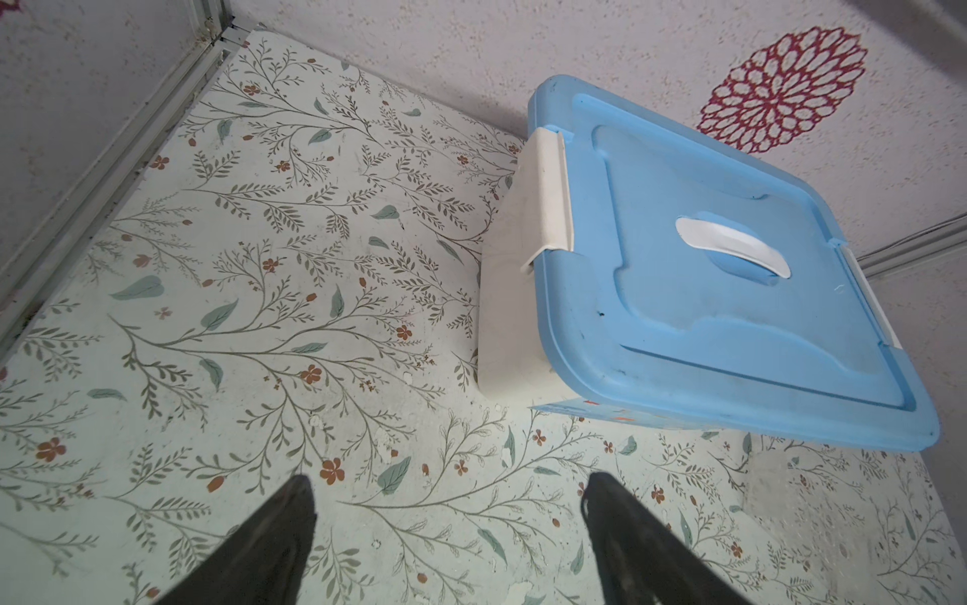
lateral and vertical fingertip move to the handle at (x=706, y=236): Right 18.6 centimeters and up 1.7 centimeters.
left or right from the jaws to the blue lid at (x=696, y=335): Right.
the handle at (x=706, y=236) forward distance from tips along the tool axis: 17.5 centimeters.
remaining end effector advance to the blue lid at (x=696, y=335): 11.2 centimeters.
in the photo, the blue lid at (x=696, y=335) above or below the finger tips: Above.
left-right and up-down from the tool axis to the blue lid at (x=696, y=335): Right 15.0 centimeters and down 2.2 centimeters.
